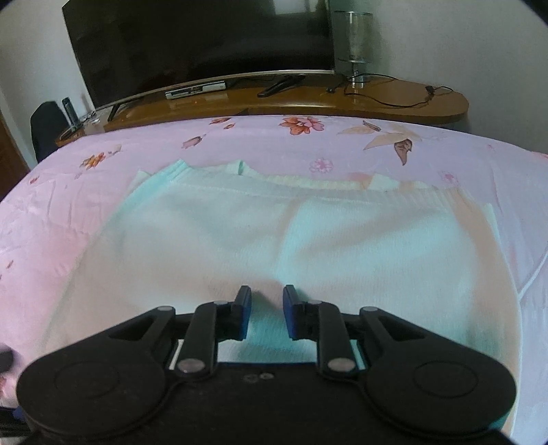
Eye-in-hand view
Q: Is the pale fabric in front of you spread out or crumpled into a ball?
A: Spread out
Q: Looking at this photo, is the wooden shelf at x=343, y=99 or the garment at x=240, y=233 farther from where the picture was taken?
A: wooden shelf
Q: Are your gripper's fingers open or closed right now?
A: Open, with a gap
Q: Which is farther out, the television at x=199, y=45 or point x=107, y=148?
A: television at x=199, y=45
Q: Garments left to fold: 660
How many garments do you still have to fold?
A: 660 garments
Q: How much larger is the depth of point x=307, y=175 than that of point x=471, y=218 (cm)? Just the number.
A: 7.8
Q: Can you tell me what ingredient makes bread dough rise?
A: Yeast
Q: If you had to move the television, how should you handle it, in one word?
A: Carefully
